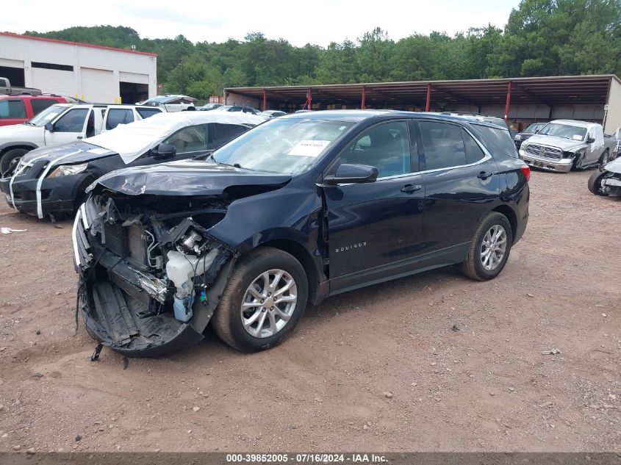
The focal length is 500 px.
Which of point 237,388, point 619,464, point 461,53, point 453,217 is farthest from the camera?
point 461,53

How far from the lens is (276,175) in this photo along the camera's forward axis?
157 inches

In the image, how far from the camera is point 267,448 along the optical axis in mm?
2852

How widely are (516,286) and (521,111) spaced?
123 ft

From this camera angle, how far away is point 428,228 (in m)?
4.95

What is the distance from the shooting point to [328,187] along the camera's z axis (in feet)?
13.5

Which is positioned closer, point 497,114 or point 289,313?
point 289,313

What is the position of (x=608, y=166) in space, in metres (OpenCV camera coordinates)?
(7.32, -1.62, 12.24)

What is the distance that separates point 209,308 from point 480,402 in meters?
1.98

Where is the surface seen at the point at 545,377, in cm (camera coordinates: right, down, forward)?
(178, 110, 378)

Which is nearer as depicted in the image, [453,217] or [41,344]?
[41,344]

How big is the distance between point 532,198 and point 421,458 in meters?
10.5

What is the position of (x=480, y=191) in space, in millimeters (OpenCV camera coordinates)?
(1849, -446, 5410)

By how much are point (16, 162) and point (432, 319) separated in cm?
812

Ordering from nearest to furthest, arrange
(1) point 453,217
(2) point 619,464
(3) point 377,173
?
1. (2) point 619,464
2. (3) point 377,173
3. (1) point 453,217

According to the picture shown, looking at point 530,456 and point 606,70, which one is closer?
point 530,456

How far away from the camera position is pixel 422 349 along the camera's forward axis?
413 cm

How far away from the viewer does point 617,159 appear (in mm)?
12656

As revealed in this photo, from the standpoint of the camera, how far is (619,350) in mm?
4277

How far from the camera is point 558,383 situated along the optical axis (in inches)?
146

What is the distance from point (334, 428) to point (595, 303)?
3.72 metres

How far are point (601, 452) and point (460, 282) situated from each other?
2911 mm

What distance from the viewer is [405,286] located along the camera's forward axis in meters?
5.54
